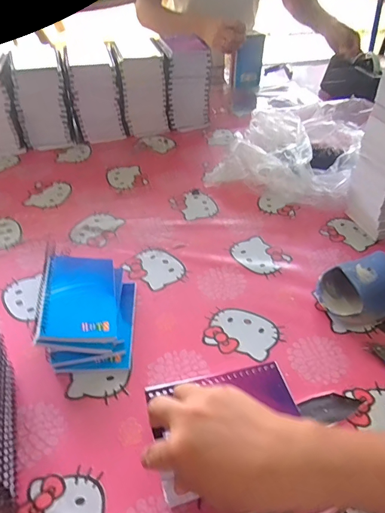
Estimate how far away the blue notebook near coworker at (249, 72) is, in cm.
110.1
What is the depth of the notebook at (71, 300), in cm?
46.2
